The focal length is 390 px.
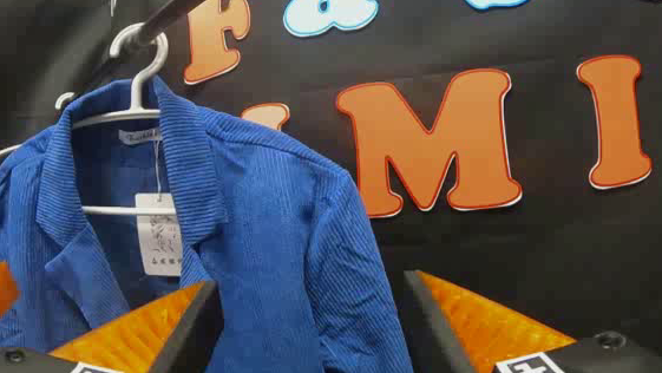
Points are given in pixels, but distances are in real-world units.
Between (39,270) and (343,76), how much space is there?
2.391ft

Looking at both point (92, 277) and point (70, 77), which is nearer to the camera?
point (92, 277)

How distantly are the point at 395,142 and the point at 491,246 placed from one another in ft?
1.052

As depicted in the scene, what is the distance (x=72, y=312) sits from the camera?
0.312m

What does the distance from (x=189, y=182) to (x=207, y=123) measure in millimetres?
64

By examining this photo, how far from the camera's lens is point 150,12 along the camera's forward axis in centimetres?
99.4

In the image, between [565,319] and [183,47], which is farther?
[183,47]

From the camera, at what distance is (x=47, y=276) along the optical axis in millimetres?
297

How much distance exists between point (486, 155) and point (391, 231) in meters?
0.267

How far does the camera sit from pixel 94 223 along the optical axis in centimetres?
33.0

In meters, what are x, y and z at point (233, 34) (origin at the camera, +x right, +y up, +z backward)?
(-0.262, 0.455, -0.910)

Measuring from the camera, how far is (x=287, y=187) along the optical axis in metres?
0.321

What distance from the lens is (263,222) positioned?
316mm

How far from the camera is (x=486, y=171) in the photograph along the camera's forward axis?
2.357 ft

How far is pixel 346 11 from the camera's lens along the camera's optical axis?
0.805 m

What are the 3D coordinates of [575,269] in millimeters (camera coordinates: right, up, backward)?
(505, -222, -655)

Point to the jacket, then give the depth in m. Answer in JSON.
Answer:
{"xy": [202, 268], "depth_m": 0.297}

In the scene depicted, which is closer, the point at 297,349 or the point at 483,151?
the point at 297,349
